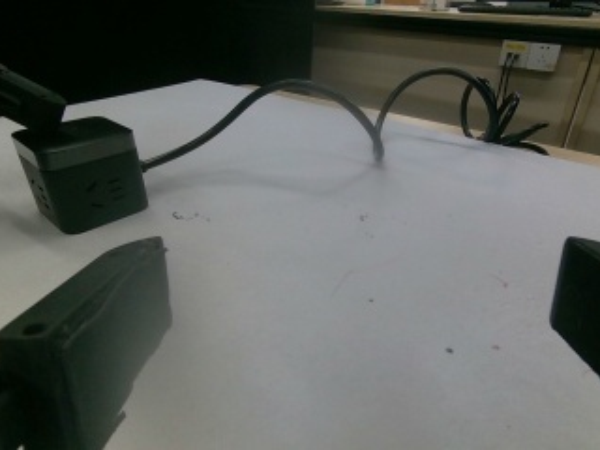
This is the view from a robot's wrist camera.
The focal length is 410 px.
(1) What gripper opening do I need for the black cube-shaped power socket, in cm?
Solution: approx. 7.0 centimetres
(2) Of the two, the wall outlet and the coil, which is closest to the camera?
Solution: the coil
